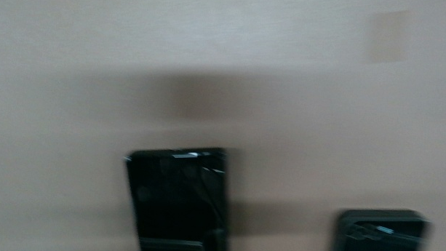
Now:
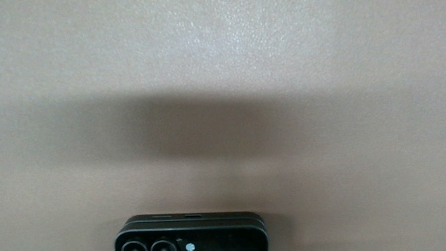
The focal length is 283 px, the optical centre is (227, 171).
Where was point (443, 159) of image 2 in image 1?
out of view
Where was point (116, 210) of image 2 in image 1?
[333, 205]
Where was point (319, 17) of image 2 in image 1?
out of view
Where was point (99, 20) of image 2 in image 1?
[361, 99]
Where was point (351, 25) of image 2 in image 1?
out of view
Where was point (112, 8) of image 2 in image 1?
[370, 93]
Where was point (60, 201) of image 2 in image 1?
[302, 198]
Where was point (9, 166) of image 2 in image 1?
[280, 177]
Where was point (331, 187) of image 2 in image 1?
out of view
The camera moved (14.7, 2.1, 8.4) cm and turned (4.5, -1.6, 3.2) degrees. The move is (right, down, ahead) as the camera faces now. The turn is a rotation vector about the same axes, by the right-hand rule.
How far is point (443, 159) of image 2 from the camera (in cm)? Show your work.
Same point in image 1: out of view, so can't triangulate
Depth by eye ≈ 13.5 cm
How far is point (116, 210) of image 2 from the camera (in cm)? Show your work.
Same point in image 1: (333, 205)
Lens distortion: small
With the camera's turn undone = (333, 205) rotated by (-4.5, 1.6, -3.2) degrees = (346, 222)
Shift in x = 346 − 116 = 230 px
Pixels from centre = 346 − 227 = 119 px
Depth = (focal length × move right − pixels from centre × move ahead) ÷ shift = (283 × 14.7 − 119 × 8.4) ÷ 230 = (4160.1 − 999.6) ÷ 230 = 3160.5 ÷ 230 = 13.7 cm
